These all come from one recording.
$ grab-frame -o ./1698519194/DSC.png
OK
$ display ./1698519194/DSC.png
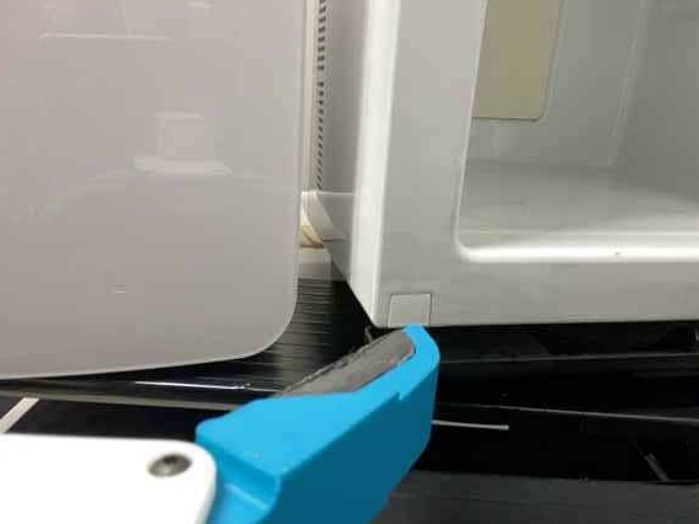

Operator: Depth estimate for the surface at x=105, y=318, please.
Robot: roughly 10.7 inches
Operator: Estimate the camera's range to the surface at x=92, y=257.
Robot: roughly 10.3 inches
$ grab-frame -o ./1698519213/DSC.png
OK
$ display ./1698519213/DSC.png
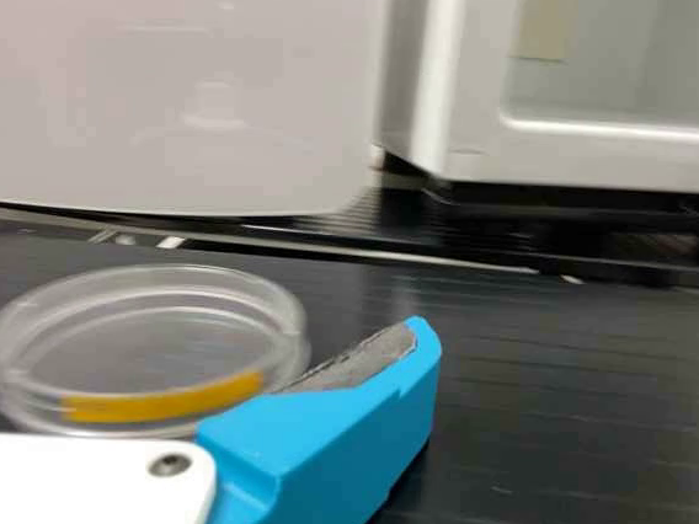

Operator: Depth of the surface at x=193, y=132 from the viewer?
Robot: roughly 13.5 inches
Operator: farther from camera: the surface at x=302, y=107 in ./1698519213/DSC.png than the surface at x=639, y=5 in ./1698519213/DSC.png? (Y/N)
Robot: N
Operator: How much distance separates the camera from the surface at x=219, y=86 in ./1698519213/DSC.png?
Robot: roughly 13.1 inches
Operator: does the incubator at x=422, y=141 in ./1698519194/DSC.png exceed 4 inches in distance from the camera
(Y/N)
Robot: Y
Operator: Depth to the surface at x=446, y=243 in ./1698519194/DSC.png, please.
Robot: roughly 9.9 inches
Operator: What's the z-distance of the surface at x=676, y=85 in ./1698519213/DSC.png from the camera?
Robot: roughly 21.8 inches
